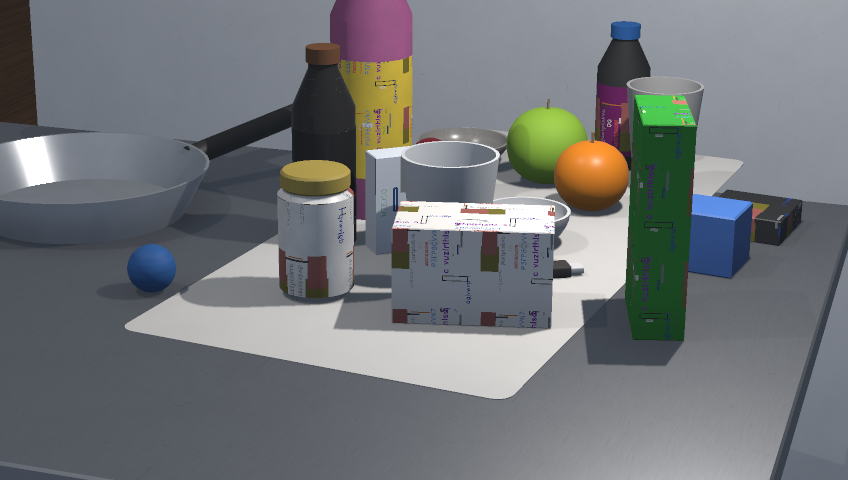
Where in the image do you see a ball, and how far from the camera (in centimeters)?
[151, 268], 138.2 centimeters

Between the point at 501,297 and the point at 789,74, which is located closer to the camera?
the point at 501,297

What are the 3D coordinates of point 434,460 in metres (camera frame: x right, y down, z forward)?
(0.007, 0.144, 1.113)

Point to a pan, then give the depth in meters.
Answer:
(109, 178), 1.696 meters

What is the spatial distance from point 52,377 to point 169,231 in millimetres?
338

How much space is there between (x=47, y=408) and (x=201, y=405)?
0.107m

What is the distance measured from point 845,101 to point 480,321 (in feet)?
2.659

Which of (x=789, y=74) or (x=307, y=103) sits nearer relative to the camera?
(x=307, y=103)

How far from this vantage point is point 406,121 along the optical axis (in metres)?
1.577

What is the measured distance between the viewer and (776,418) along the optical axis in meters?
1.178

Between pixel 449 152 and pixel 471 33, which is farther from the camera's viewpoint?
pixel 471 33

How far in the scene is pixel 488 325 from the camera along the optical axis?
4.380 ft

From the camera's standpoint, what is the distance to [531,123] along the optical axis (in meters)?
1.668

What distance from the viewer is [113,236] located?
1525 mm

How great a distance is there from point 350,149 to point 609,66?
0.353m

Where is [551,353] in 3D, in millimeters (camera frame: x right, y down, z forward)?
(96, 86, 1285)

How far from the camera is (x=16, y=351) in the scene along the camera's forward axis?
4.210 feet

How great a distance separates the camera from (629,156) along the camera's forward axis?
5.719ft

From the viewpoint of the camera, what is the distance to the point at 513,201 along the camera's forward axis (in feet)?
5.097
